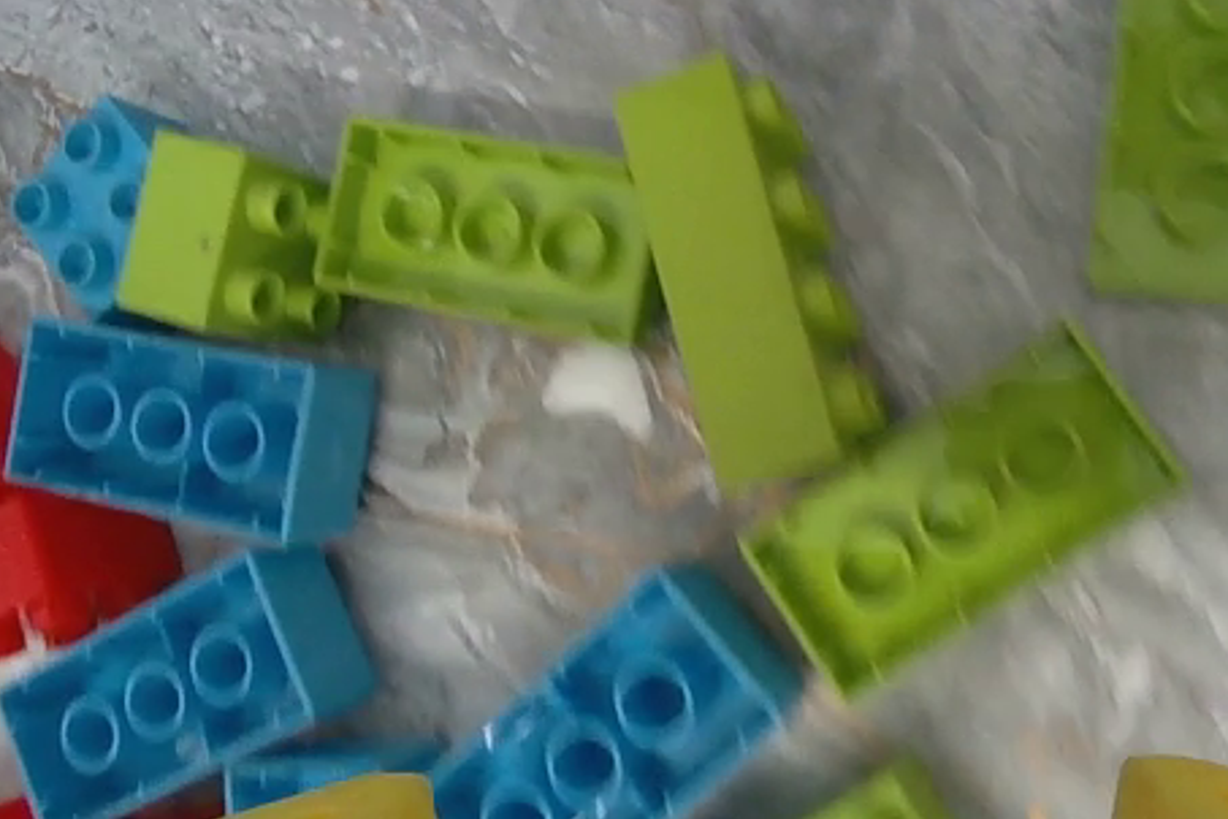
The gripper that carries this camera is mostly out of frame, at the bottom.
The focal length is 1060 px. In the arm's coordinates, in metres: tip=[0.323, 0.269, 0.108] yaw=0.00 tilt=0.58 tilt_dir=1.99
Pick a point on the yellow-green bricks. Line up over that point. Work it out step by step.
Yellow-green bricks: at (950, 508)
Where the gripper would land: (899, 674)
Offset right in the image ~ 0.009 m
Offset up in the image ~ 0.026 m
Image right, in the arm's axes = (cos(yaw), sin(yaw)) = (cos(0.00), sin(0.00)) = (1.000, 0.000)
Image up, in the arm's axes = (-sin(yaw), cos(yaw)) = (0.000, 1.000)
Move = offset right * image right + offset up * image up = 0.009 * (1.000, 0.000) + 0.026 * (0.000, 1.000) = (0.009, 0.026) m
Goal = tip + move = (0.323, 0.269) + (0.009, 0.026) = (0.332, 0.295) m
Distance to move = sqrt(0.009**2 + 0.026**2) = 0.028 m
Lined up to begin with (within 0.02 m)? 0.028 >= 0.02, so no
